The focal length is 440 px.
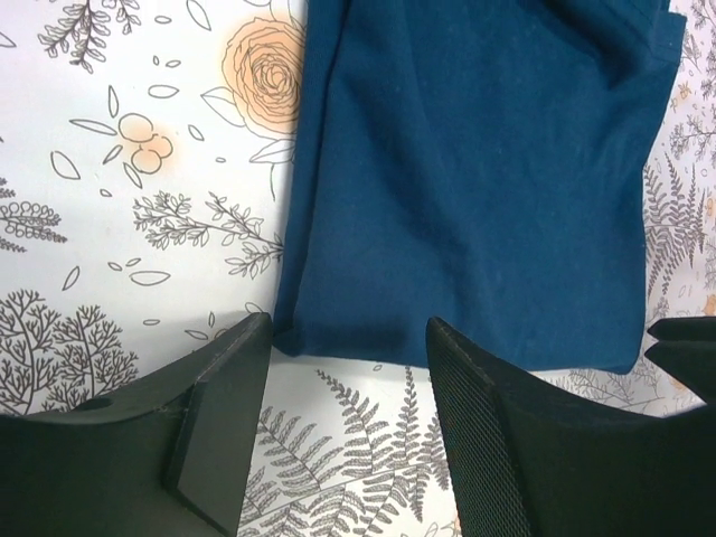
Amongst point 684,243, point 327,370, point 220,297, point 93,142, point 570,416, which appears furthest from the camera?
point 684,243

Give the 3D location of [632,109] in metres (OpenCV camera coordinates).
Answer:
(0.156, -0.090, 0.239)

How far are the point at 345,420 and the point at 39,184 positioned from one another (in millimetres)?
132

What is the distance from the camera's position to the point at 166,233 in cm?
13.7

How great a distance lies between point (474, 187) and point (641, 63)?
12.6cm

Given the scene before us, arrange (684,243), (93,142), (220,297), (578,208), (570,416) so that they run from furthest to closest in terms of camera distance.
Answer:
(684,243), (578,208), (220,297), (93,142), (570,416)

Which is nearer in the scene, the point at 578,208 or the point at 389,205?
the point at 389,205

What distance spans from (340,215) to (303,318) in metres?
0.038

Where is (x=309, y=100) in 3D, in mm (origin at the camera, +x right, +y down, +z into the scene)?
(-14, -61, 155)

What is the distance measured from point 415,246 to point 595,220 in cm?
13.0

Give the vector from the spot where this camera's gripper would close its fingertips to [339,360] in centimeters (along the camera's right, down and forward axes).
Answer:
(-0.2, 1.7, 2.5)

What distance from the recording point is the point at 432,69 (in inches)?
6.87

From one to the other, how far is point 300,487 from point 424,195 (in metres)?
0.121

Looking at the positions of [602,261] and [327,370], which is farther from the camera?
[602,261]

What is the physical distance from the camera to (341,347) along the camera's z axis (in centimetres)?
15.5

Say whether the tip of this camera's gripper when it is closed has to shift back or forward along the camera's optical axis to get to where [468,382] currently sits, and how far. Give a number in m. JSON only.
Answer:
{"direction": "back", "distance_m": 0.054}

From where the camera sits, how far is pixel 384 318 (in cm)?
16.2

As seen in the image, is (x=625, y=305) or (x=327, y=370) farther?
(x=625, y=305)

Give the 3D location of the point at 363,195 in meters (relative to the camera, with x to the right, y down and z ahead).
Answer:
(0.005, -0.028, 0.157)

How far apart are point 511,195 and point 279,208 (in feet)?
0.362

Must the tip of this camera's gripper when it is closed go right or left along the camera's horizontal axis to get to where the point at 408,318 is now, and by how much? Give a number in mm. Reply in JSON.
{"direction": "right", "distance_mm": 24}

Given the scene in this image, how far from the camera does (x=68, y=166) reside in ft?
0.403

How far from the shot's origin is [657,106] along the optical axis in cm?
24.4

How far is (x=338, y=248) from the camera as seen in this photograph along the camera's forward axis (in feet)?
0.494

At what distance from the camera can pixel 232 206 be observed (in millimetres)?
147

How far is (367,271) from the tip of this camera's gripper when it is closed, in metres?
0.021

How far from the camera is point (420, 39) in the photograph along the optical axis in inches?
6.70
